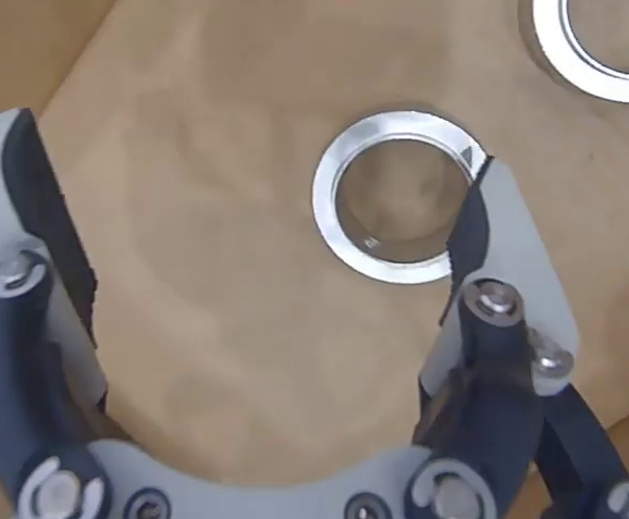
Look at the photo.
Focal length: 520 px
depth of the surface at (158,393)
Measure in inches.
Roughly 8.0 in.

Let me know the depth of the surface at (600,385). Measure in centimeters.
Close to 17.2 cm.

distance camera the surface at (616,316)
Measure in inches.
6.4 in from the camera.

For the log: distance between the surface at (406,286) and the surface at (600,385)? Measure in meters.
My estimate is 0.064 m.

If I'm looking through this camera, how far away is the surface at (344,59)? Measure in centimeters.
14.0 cm or so.

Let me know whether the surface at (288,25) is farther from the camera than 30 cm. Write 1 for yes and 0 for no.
0

